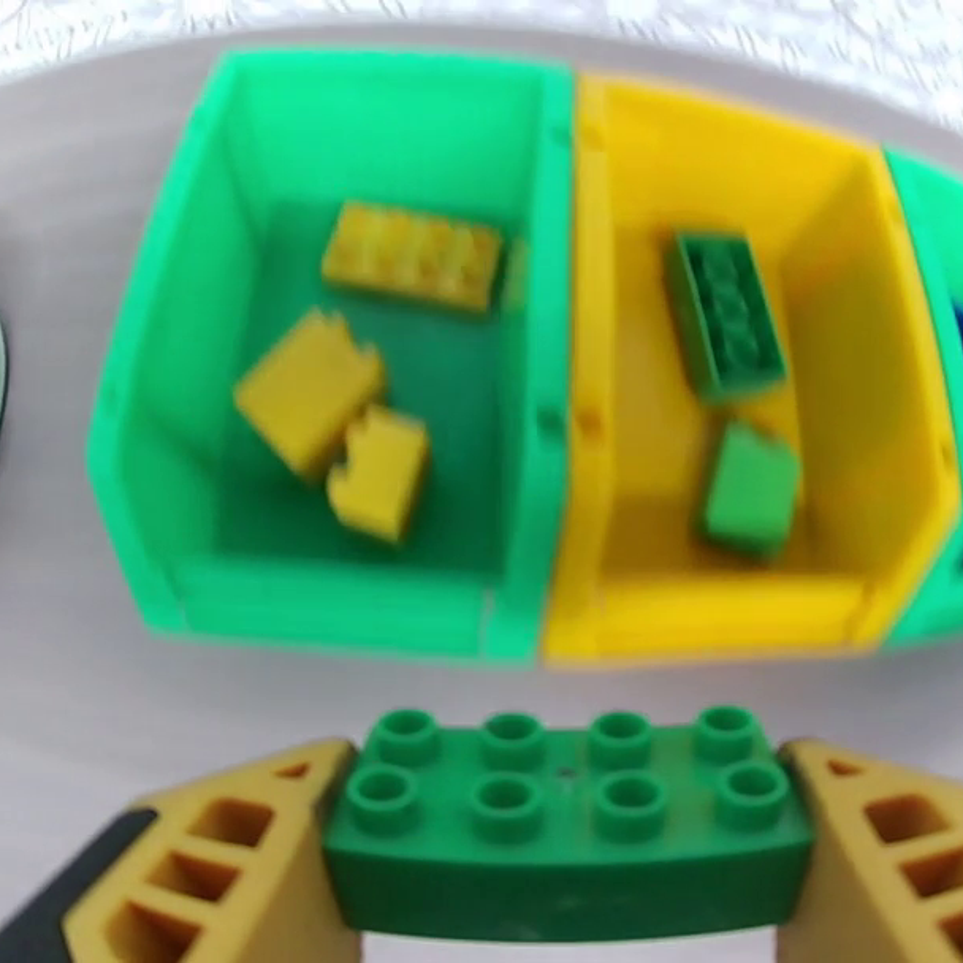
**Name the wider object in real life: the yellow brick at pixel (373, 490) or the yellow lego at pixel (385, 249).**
the yellow lego

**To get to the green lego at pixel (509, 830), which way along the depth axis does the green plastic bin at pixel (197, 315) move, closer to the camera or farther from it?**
closer

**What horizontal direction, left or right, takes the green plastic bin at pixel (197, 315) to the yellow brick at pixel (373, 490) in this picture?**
right

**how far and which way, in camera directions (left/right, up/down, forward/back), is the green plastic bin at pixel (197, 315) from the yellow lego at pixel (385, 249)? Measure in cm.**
left 4.7 centimeters, then down 3.2 centimeters, then back 5.0 centimeters

